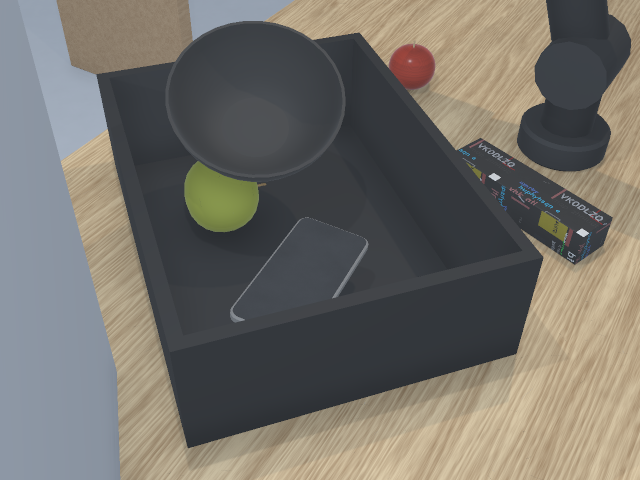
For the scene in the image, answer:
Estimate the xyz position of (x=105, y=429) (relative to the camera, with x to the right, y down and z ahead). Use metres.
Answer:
(-0.155, 0.137, 0.555)

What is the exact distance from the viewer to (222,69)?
2.569ft

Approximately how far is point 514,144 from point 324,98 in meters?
0.28

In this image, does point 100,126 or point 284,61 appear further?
point 100,126

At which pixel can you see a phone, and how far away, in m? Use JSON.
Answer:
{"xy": [302, 270], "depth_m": 0.690}

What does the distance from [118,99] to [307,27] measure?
417mm

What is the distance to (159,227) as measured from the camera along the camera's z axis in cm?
81.2

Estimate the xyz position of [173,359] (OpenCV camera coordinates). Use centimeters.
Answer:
(-10.3, 8.4, 54.4)

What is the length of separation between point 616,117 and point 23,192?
807 mm

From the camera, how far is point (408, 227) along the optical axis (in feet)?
2.68

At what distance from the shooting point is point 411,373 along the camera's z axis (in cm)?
65.6

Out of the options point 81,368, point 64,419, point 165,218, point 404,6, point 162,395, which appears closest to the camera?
point 64,419

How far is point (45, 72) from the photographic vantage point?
7.729 feet

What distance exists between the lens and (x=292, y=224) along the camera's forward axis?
0.82m

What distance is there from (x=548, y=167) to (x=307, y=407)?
0.44 meters

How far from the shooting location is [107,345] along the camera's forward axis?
635mm

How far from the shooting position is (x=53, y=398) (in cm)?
38.7

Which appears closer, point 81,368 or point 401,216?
point 81,368
